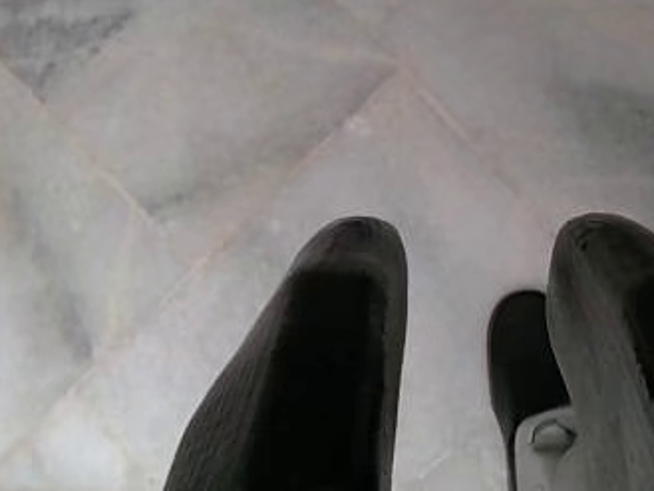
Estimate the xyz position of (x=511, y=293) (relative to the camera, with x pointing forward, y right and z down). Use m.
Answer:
(0.651, 0.151, 0.039)

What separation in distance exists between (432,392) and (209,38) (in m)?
0.35

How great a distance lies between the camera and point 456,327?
2.164 ft

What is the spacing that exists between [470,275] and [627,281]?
0.59 metres

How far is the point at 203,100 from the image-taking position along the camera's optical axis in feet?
2.30

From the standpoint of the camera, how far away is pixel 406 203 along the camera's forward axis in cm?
66.7

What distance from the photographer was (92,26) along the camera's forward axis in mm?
719

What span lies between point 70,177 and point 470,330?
368 millimetres

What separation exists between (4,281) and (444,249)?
1.252 ft

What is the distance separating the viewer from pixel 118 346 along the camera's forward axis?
0.71 metres

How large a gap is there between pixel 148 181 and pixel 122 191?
24 millimetres

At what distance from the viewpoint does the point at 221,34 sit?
697 mm

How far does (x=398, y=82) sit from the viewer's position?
2.190ft

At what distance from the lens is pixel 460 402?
2.160 ft

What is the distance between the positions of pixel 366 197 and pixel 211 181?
5.26 inches

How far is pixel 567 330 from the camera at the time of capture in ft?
0.29

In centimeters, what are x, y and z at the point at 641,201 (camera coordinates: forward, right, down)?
(63.3, 25.6, -3.5)

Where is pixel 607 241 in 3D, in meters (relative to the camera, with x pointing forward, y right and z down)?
(0.084, 0.030, 0.000)
